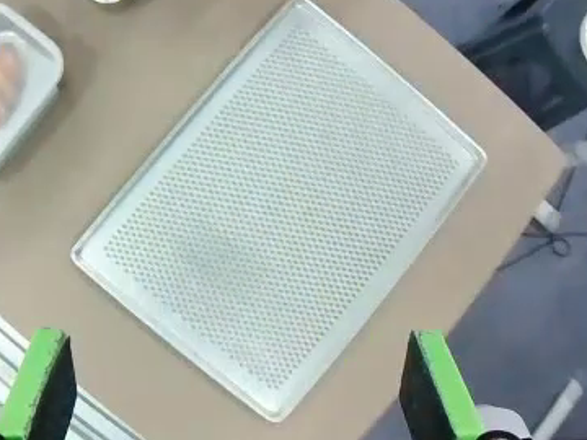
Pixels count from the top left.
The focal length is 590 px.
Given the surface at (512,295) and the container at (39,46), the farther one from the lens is the surface at (512,295).
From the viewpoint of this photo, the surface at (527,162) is 0.716 m away.
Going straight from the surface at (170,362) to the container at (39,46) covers 0.387 m.
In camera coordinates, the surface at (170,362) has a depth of 0.652 m.
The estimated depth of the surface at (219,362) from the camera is 0.658 m.
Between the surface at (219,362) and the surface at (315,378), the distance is 0.112 m.
